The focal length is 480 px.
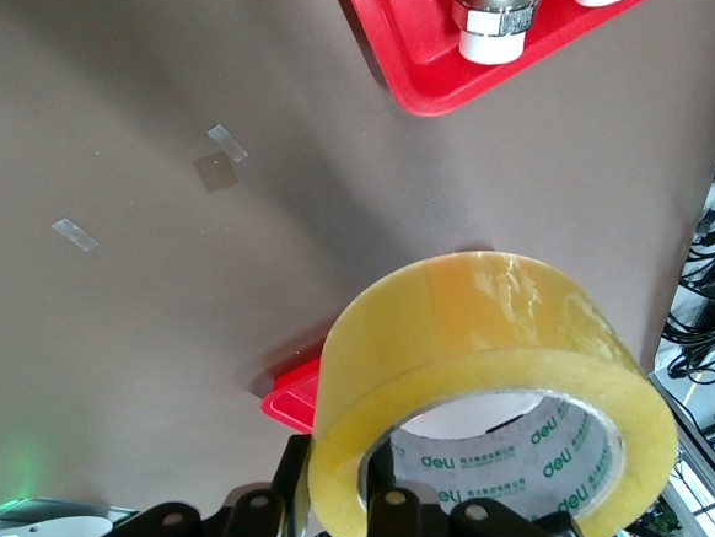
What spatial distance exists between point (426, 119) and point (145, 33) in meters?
0.197

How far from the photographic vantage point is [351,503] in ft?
0.464

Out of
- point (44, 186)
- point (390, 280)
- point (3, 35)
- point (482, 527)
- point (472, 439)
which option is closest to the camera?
point (482, 527)

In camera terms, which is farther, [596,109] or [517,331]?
[596,109]

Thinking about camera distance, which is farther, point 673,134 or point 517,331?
point 673,134

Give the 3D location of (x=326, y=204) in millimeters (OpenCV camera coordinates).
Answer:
(-26, -53, 400)

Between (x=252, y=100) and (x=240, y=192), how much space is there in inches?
2.96

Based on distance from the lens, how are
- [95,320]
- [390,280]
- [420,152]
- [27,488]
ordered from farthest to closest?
[27,488] → [95,320] → [420,152] → [390,280]

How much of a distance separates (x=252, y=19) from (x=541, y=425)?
0.263 meters

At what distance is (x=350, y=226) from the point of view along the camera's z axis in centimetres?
42.7

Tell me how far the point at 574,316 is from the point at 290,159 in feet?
0.857

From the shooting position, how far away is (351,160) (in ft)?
1.225

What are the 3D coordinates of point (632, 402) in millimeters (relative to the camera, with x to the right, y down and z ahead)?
(76, 37, 129)

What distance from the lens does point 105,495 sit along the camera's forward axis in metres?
0.673

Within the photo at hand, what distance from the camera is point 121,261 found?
378 mm

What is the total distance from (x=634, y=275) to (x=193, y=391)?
2.012 ft

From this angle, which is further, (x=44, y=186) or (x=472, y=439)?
(x=44, y=186)

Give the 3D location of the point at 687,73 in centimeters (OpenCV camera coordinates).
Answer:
(29.0, -17.2, 41.2)

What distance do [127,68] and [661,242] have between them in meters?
0.645

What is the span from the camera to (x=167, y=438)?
0.605m

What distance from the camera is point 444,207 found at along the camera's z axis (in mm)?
444

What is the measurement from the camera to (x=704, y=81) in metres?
0.426

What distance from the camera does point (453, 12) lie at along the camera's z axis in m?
0.298
